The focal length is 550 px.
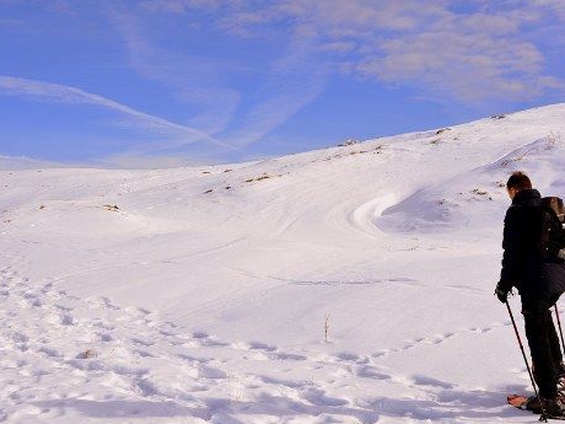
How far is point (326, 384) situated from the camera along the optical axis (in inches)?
221

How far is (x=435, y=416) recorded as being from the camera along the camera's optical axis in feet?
15.3

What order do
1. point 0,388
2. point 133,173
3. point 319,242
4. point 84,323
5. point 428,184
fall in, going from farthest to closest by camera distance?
point 133,173 → point 428,184 → point 319,242 → point 84,323 → point 0,388

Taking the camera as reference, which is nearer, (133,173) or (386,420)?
(386,420)

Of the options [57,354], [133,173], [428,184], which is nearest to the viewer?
[57,354]

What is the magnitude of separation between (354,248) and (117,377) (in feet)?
26.8

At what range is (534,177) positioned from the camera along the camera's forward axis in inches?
654

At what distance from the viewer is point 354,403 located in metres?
5.06

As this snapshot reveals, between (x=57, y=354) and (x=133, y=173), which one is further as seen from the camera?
(x=133, y=173)

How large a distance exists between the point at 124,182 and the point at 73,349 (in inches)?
1280

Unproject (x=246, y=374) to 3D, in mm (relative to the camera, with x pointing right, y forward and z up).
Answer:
(-382, 6048, -1765)

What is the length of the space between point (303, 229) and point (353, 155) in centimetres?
998

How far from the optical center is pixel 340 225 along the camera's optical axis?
1698cm

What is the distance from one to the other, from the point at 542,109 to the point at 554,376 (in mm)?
29030

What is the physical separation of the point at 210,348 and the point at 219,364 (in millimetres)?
775

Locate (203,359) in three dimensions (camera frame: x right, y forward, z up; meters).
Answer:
(-0.92, 6.67, -1.75)

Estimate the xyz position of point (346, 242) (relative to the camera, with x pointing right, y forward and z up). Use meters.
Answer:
(1.72, 14.42, -0.81)

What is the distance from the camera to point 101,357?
270 inches

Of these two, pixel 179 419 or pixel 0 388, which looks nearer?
pixel 179 419

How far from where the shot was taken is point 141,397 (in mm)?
5434

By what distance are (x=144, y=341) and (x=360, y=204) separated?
12701mm

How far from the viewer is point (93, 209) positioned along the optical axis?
71.4ft

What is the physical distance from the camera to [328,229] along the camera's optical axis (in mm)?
16616
